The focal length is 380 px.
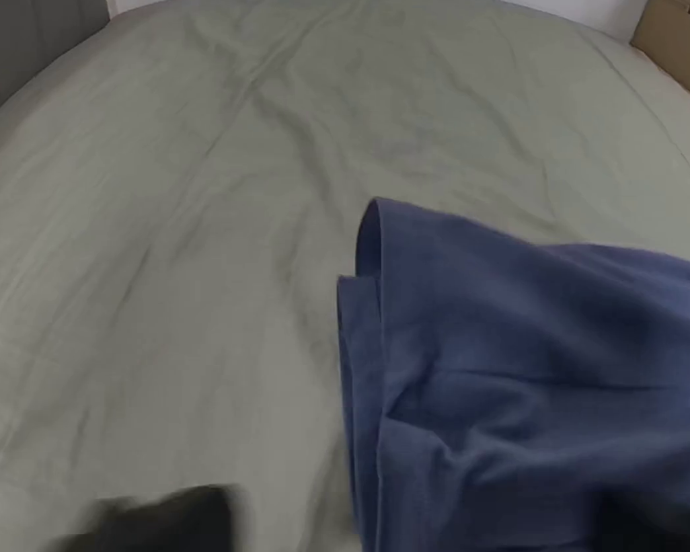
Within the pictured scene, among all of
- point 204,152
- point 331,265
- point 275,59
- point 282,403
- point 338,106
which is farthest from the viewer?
point 275,59

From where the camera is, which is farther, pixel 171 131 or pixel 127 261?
pixel 171 131

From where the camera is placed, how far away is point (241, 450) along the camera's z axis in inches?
5.59

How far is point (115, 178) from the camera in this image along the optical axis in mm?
257

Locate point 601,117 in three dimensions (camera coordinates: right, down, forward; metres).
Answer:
(0.286, -0.198, 0.346)

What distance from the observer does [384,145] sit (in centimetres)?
26.8

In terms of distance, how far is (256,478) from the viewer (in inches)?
5.30

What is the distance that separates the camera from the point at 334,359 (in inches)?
6.54

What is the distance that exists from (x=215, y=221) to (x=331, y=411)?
13.5 cm

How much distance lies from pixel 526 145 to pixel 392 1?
544 millimetres

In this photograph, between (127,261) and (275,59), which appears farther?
(275,59)

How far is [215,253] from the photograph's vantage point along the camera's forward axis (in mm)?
206

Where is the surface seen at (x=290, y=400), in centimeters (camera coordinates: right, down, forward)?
(-2.5, 5.3, 15.5)

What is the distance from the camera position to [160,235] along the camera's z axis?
217 mm

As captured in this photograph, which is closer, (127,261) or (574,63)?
(127,261)

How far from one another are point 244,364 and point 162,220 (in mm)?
119

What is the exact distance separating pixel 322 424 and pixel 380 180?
0.159 metres

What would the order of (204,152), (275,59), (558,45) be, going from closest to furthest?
(204,152)
(275,59)
(558,45)

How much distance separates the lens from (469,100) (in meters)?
0.326

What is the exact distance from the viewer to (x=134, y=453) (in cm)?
14.0

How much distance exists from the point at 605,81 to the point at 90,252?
0.669 metres

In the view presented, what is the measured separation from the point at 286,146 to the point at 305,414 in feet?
0.635

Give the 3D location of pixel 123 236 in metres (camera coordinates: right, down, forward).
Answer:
(-0.142, -0.029, 0.218)
